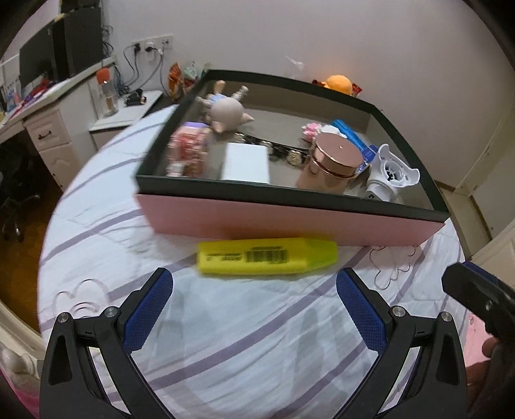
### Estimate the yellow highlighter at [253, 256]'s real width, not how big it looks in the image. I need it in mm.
25 mm

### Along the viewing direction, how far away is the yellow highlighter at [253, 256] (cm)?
13.2 cm

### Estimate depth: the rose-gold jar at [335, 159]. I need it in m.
0.139 m

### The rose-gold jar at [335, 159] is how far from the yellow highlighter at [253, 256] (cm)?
9.4 cm

